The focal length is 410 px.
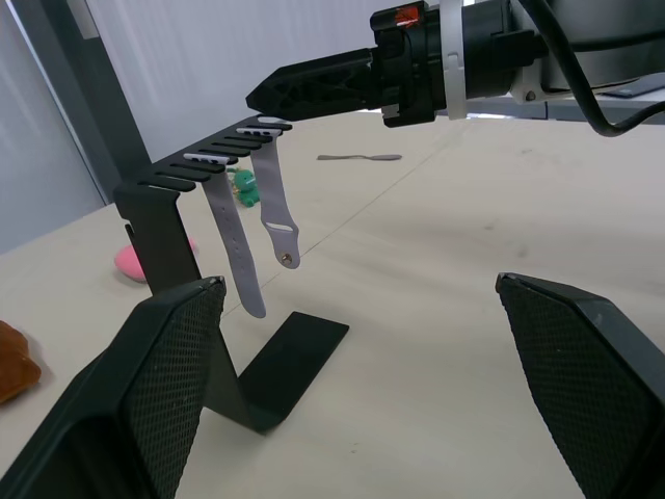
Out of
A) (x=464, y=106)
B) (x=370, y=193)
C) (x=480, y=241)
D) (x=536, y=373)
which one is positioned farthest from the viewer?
(x=370, y=193)

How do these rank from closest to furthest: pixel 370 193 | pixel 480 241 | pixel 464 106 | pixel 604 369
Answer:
pixel 604 369
pixel 464 106
pixel 480 241
pixel 370 193

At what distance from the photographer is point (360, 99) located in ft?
0.720

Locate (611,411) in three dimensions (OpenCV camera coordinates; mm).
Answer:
(45, 25, 63)

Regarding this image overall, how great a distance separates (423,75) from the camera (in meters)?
0.211

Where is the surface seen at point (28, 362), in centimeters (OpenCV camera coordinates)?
(-24.2, 9.1, 32.7)

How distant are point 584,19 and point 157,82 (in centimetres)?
90.9

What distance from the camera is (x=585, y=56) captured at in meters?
0.185

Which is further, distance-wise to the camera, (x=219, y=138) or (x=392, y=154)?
(x=392, y=154)

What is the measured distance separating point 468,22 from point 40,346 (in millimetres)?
437

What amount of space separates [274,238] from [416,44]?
13.9 cm

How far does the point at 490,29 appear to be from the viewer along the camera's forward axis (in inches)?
7.71

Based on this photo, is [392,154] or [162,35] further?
[162,35]

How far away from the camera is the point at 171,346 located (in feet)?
0.231

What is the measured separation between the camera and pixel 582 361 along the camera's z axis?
0.069 meters

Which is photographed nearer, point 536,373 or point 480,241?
point 536,373

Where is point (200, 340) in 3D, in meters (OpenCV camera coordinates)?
(-0.026, 0.019, 0.083)

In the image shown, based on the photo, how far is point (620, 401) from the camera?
61 mm

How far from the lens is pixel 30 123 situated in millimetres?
756

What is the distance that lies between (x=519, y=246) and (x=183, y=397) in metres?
0.380

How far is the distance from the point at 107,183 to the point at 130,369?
88.4 centimetres

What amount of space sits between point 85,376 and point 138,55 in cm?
97.5

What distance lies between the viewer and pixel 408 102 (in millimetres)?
219
